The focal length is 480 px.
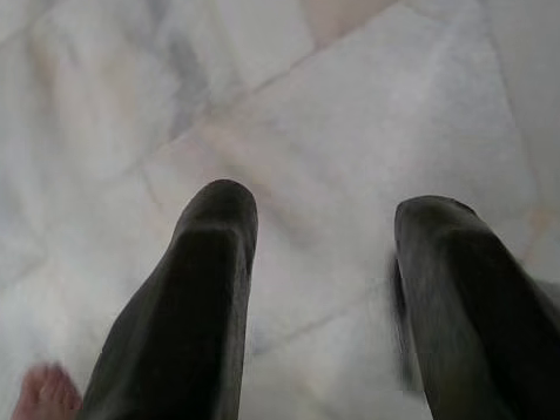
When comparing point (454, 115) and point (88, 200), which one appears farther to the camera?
point (88, 200)

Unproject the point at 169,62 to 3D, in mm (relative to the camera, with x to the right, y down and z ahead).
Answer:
(-158, -210, 672)

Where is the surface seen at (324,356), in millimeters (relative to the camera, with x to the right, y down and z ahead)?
(60, 195, 642)

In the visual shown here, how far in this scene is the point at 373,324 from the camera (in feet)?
2.060

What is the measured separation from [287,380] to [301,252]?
0.174 meters

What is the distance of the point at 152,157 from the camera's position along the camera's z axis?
683 mm

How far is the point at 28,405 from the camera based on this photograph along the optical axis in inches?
24.53

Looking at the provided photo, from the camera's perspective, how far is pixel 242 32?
65.1 centimetres

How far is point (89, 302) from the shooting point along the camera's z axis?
0.713 m

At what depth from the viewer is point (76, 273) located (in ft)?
2.347

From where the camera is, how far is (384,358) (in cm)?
62.7

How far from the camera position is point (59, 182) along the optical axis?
715 mm

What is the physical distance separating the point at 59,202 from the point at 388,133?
49.0 cm

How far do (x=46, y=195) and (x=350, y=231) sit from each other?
0.456 metres

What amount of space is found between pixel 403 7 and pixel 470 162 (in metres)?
0.223

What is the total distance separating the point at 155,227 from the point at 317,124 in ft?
0.892

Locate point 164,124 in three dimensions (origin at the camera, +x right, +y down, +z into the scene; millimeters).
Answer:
(-164, -121, 677)

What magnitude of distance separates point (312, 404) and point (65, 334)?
14.97 inches

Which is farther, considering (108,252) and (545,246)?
(108,252)

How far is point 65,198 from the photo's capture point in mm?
714
